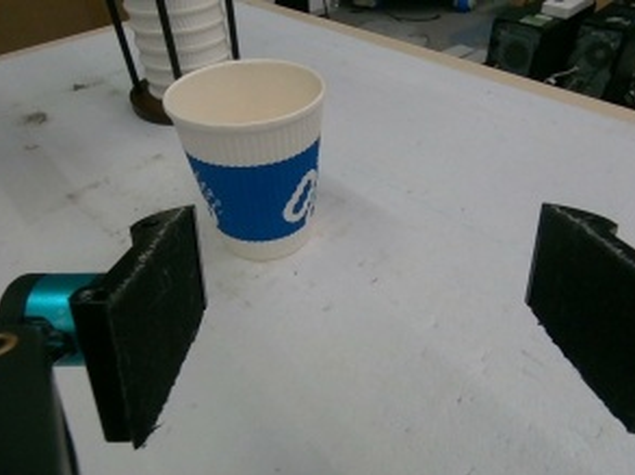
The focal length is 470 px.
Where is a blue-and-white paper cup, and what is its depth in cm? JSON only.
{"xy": [241, 105], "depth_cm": 26.5}
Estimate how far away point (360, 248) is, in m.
0.28
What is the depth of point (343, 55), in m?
0.50
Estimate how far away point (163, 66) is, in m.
0.39
